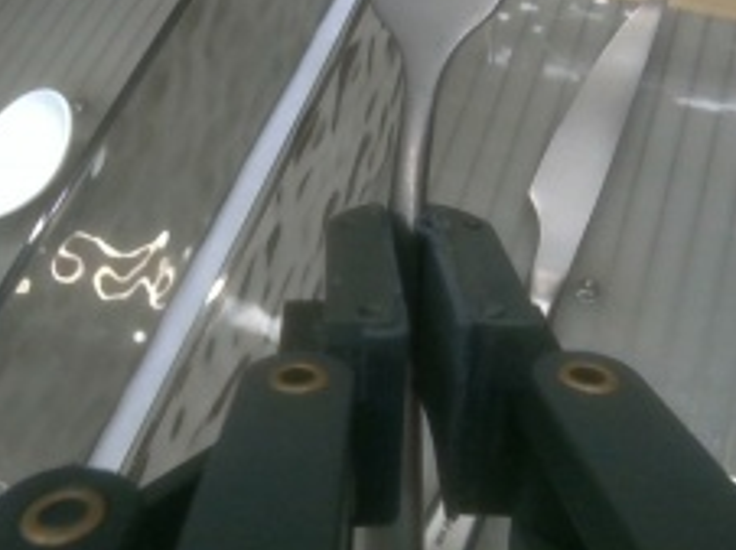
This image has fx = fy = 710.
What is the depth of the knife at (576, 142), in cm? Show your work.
True span ~ 2.0 cm
Edges: (553, 134), (611, 155)
Span in pixels = sqrt((611 - 553)**2 + (155 - 134)**2) = 62 px
Depth = focal length * true span / span in pixels = 710 * 2.0 / 62 = 22.9 cm
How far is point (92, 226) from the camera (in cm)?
18.1
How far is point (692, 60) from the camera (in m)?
0.249
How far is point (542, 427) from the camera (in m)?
0.064
